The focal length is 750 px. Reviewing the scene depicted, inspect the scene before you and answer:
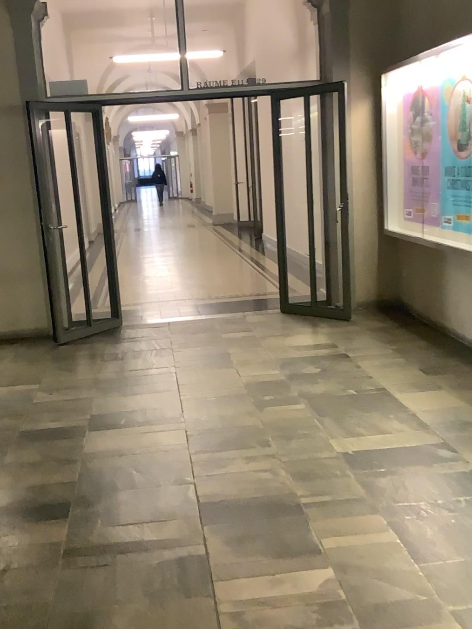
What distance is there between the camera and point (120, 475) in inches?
146

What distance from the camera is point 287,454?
3.86m

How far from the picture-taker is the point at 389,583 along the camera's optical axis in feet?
8.74

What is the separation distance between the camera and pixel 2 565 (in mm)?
2895

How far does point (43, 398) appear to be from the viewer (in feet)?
16.1

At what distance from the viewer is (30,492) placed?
3550 mm

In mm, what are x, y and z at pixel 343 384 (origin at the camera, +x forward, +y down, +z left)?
(4958, 464, -710)

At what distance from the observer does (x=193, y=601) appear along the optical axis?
8.61 ft

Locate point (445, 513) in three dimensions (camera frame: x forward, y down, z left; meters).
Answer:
(3.15, 0.83, -0.87)

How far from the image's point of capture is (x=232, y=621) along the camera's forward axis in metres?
2.49

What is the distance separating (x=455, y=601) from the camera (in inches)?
100

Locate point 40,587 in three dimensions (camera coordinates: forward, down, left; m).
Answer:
(2.74, 1.01, 0.72)

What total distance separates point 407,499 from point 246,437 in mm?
1083
